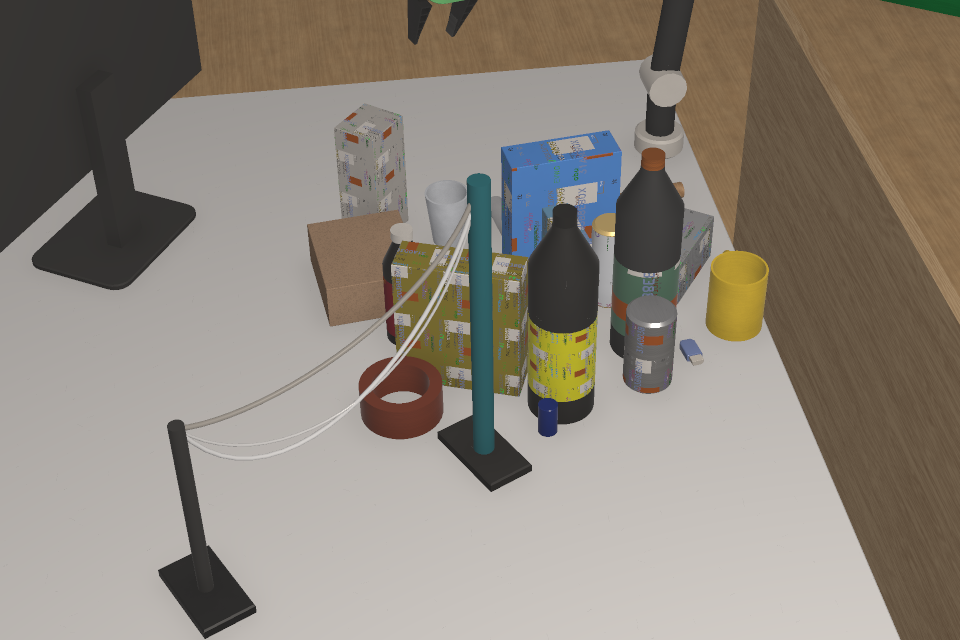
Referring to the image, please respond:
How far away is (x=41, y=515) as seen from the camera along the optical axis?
1.972 m

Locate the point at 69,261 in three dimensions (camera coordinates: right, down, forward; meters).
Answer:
(-0.605, -0.086, 2.353)

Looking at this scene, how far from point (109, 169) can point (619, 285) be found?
759mm

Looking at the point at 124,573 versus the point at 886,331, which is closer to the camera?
the point at 124,573

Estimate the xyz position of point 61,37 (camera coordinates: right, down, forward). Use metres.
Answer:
(-0.565, -0.382, 2.156)

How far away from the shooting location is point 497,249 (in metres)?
2.376

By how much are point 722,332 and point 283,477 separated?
0.638 meters

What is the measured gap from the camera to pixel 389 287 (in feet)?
7.051

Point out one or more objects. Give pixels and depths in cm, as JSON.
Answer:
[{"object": "cup", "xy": [445, 209], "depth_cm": 232.4}, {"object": "cylinder", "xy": [547, 417], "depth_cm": 204.2}]

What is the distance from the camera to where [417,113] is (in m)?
2.670

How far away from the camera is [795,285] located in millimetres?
2710

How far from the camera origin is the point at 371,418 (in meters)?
2.062

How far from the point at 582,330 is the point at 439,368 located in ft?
0.764

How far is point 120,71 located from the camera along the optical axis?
2305 millimetres

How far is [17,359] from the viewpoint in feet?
7.217

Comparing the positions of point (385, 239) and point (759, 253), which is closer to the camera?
point (385, 239)

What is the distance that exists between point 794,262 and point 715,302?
0.566 meters
